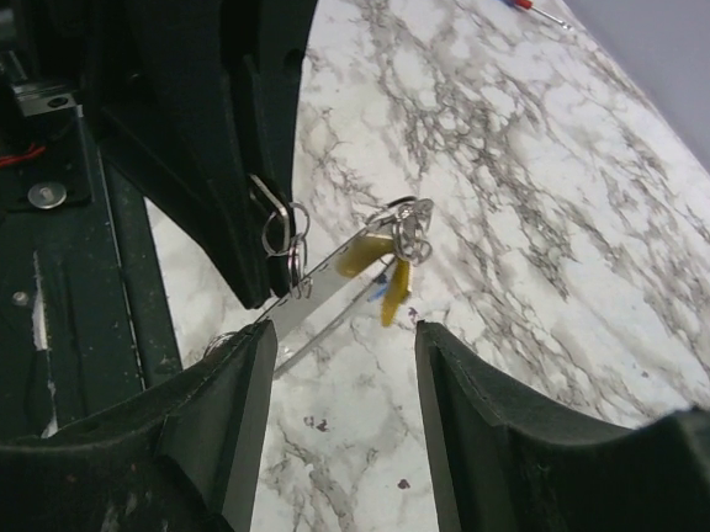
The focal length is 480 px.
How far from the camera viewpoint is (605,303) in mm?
508

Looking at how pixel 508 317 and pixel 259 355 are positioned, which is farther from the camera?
pixel 508 317

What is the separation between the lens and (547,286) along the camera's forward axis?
504mm

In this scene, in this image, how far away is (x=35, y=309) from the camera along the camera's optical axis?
1.279ft

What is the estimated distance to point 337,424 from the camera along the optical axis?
393 millimetres

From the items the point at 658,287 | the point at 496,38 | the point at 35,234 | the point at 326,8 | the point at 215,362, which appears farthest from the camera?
the point at 496,38

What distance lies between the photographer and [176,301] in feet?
1.375

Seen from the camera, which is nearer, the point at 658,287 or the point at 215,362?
the point at 215,362

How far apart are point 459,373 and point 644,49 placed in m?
0.820

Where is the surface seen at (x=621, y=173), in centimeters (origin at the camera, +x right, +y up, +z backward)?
(34.6, 12.0, -61.7)

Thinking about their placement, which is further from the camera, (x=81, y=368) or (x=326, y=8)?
(x=326, y=8)

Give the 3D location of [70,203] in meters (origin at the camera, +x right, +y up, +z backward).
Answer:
(-0.259, 0.057, -0.442)

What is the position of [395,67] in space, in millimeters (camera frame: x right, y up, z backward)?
(52, 259, -629)

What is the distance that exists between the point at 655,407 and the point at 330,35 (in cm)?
57.4

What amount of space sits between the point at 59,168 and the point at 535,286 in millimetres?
481

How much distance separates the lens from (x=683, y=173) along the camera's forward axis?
643mm

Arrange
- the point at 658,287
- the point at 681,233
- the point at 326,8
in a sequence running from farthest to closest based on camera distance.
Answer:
1. the point at 326,8
2. the point at 681,233
3. the point at 658,287

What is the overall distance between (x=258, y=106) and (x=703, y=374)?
0.546m

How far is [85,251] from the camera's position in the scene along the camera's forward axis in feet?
1.397

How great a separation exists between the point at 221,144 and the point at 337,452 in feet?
1.012

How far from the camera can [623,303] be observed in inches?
20.19

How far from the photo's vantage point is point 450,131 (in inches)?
23.25

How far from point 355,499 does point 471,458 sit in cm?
32.7
